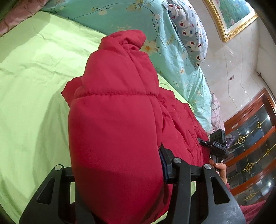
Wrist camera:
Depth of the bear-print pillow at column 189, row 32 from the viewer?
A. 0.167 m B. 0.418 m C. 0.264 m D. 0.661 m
B. 0.418 m
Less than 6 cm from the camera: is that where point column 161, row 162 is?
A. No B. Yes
A. No
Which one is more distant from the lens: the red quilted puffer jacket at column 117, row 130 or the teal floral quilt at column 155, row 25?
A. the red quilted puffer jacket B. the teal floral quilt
B. the teal floral quilt
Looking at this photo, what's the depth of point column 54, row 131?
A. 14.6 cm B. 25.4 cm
A. 14.6 cm
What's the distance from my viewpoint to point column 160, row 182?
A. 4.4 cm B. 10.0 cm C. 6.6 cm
C. 6.6 cm
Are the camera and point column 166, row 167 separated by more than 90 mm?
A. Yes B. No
B. No
